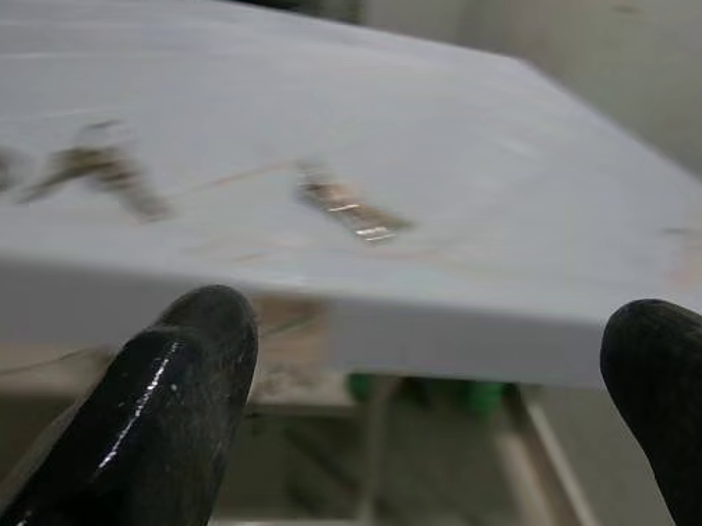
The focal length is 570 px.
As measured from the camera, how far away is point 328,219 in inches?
10.86

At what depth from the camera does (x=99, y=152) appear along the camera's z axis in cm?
29.2

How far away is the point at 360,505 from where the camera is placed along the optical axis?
76.7cm

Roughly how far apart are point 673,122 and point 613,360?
901 mm

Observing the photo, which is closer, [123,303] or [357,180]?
[123,303]

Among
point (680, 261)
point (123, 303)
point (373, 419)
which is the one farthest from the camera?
point (373, 419)

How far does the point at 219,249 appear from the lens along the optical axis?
23.9 cm

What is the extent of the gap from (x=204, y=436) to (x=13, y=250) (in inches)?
6.66

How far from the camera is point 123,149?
0.986 ft

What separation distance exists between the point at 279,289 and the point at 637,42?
0.954 metres

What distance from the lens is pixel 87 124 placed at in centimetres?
32.1

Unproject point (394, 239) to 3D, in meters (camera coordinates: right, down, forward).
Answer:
(0.021, -0.011, 0.269)

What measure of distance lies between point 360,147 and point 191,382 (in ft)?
1.031

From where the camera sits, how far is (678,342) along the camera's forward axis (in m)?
0.079

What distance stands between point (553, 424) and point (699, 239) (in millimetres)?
803

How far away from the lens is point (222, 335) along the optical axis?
0.284 ft

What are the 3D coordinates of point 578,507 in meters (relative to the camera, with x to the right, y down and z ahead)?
(0.382, 0.411, 0.916)

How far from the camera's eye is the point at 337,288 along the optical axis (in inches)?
9.00

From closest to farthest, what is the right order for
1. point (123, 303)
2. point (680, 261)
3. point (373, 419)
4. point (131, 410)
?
point (131, 410), point (123, 303), point (680, 261), point (373, 419)

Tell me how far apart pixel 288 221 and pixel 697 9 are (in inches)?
34.04

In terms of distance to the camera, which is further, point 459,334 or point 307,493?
point 307,493

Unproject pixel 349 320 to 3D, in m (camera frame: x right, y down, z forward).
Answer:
(0.000, 0.023, 0.228)
